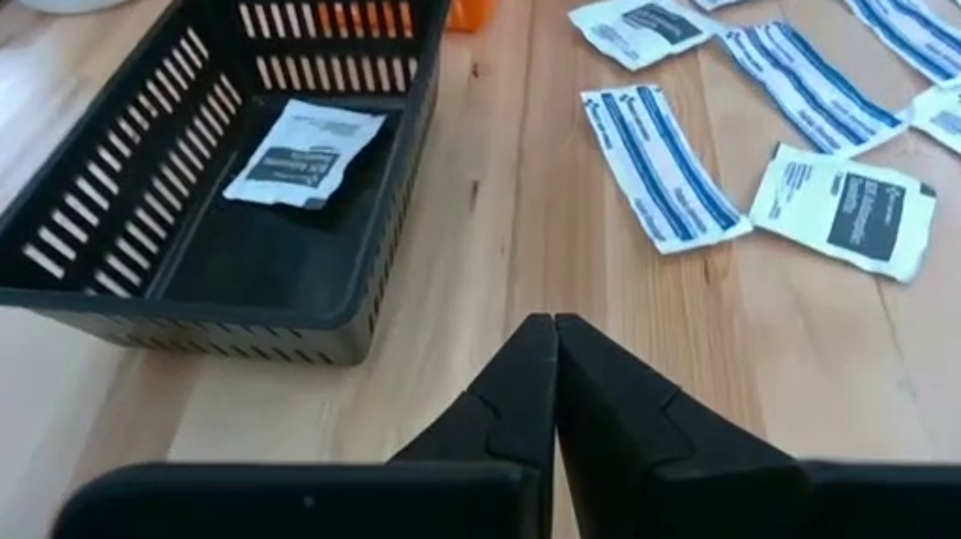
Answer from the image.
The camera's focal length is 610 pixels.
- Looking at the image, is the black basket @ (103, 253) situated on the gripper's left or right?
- Left!
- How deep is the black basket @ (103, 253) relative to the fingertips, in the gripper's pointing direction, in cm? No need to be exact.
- About 9 cm, forward only.
